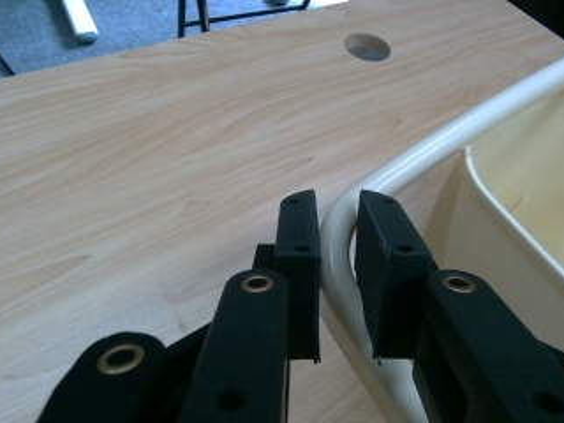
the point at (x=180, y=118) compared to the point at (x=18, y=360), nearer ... the point at (x=18, y=360)
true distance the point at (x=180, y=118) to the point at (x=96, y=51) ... 119.6 cm
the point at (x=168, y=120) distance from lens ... 32.0 cm
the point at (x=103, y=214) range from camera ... 26.7 cm
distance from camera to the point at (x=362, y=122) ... 33.8 cm
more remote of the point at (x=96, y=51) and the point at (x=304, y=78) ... the point at (x=96, y=51)
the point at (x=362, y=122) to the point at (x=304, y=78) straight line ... 7.4 cm
